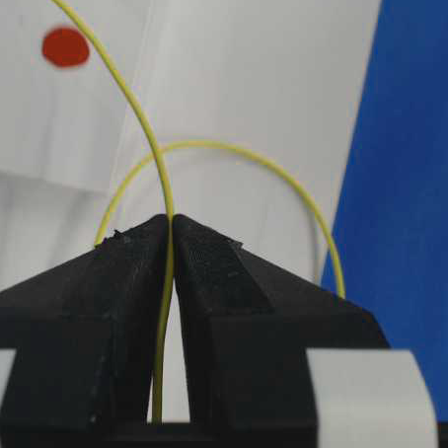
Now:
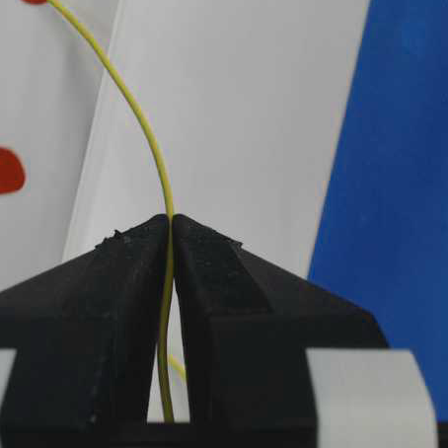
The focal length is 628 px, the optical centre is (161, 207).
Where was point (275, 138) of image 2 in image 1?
[313, 29]
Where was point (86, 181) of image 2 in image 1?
[142, 60]
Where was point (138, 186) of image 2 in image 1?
[188, 72]
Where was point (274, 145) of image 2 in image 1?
[313, 35]
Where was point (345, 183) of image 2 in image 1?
[379, 72]
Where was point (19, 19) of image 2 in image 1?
out of view
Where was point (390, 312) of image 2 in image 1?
[423, 194]
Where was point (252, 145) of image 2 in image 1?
[292, 35]
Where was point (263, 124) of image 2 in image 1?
[302, 16]
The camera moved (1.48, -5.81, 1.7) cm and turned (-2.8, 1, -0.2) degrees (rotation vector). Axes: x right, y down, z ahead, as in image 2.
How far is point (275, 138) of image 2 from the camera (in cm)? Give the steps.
Match in image 1: (313, 29)
Lens distortion: small
Without the rotation = (313, 29) rotated by (2.8, -1, 0.2) degrees = (304, -3)
Shift in y = -3 − 138 = -141 px
Pixels from centre = -3 − 207 = -210 px
Depth = (focal length × move down − pixels from centre × move ahead) ÷ shift = (628 × (-5.81) − (-210) × 1.7) ÷ (-141) = (-3648.68 − (-357)) ÷ (-141) = -3291.68 ÷ (-141) = 23.3 cm
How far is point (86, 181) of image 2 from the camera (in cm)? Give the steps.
Match in image 1: (142, 60)
Lens distortion: small
Without the rotation = (142, 60) rotated by (2.8, -1, 0.2) degrees = (131, 27)
Shift in y = 27 − 181 = -154 px
Pixels from centre = 27 − 207 = -180 px
Depth = (focal length × move down − pixels from centre × move ahead) ÷ shift = (628 × (-5.81) − (-180) × 1.7) ÷ (-154) = (-3648.68 − (-306)) ÷ (-154) = -3342.68 ÷ (-154) = 21.7 cm
